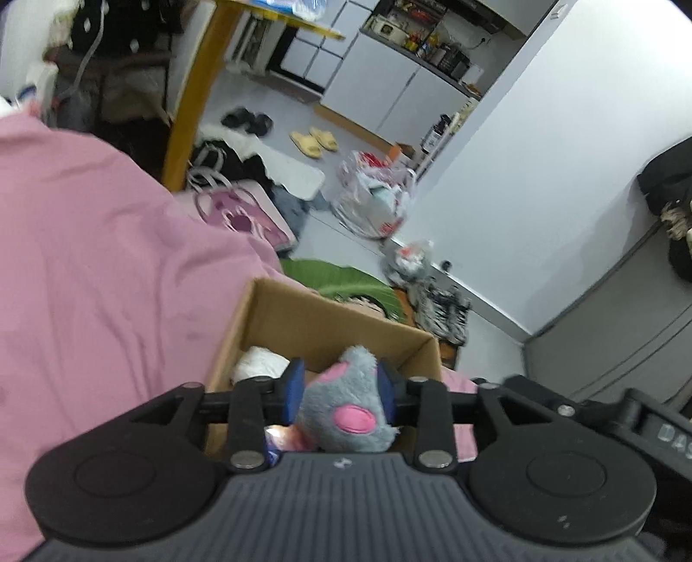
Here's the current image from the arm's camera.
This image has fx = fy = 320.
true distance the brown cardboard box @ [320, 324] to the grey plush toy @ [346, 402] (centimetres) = 7
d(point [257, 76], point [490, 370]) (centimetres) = 271
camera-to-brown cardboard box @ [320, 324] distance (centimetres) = 25
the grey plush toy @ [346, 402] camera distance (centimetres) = 20
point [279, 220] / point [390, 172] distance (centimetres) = 58
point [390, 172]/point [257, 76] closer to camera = point [390, 172]
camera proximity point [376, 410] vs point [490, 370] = point [376, 410]
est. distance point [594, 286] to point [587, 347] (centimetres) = 31
